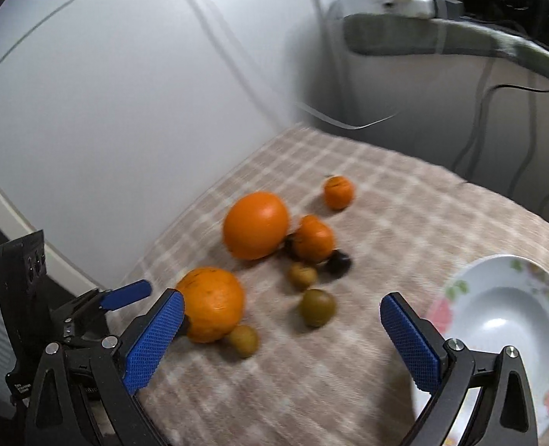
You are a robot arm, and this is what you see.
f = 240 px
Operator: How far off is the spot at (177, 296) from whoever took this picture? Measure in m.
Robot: 0.099
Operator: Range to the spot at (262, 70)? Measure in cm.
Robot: 34.3
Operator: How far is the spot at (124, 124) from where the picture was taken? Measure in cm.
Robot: 25.1
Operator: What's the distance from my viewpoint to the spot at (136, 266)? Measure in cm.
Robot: 33.5
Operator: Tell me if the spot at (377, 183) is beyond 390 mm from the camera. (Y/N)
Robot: N
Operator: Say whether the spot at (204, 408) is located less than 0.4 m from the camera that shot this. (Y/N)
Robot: Y
